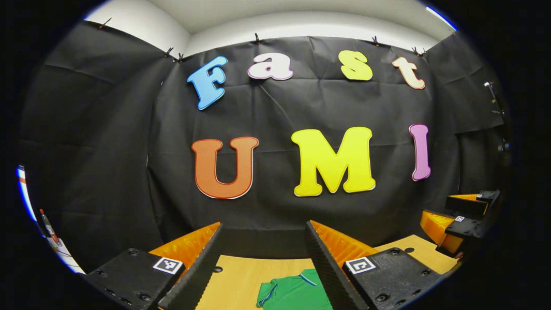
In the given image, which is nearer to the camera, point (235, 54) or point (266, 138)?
point (266, 138)

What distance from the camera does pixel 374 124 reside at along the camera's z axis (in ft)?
2.015

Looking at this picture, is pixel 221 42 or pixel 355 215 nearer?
pixel 355 215

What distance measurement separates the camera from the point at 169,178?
0.604 m

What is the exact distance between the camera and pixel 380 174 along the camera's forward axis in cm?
58.2

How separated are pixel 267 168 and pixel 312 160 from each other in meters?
0.174

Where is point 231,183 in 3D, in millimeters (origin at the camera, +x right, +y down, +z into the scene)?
(-173, 130, 626)

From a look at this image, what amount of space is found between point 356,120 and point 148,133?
958mm

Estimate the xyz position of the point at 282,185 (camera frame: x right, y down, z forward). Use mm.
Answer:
(26, 130, 609)

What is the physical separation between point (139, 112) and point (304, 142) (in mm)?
785

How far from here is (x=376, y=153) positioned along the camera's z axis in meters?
0.594

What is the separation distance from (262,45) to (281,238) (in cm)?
113.0

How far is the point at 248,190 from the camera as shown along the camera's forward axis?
617 mm

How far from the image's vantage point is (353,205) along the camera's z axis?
22.49 inches

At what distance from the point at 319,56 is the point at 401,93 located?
48.4cm

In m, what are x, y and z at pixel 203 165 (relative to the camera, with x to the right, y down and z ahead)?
(-0.300, 0.049, 0.644)

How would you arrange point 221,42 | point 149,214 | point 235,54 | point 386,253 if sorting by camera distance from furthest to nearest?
point 221,42, point 235,54, point 149,214, point 386,253

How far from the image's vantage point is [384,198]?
55.8 centimetres

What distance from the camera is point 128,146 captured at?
0.500 m

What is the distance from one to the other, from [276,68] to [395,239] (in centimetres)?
112.8

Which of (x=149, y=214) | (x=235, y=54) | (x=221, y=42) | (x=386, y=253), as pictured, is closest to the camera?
(x=386, y=253)

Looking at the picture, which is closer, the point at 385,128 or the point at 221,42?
the point at 385,128

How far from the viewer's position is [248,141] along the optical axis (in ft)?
2.136
